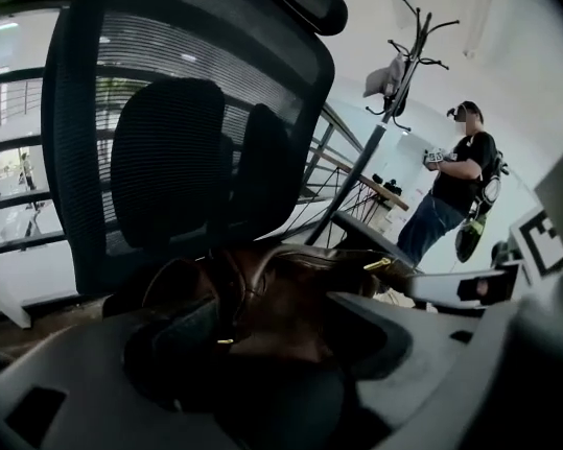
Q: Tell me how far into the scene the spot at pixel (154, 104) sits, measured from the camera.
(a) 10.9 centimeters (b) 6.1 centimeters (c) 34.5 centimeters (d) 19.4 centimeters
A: (a)
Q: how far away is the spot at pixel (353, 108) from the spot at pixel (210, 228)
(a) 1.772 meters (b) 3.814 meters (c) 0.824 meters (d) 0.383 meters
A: (b)
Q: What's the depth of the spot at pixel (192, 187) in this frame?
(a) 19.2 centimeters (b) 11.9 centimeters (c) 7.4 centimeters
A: (a)
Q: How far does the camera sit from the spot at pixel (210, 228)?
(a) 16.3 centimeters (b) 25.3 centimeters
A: (b)
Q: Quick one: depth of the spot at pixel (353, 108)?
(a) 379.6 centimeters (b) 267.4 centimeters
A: (b)
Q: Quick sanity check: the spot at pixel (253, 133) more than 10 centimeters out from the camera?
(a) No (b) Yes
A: (b)
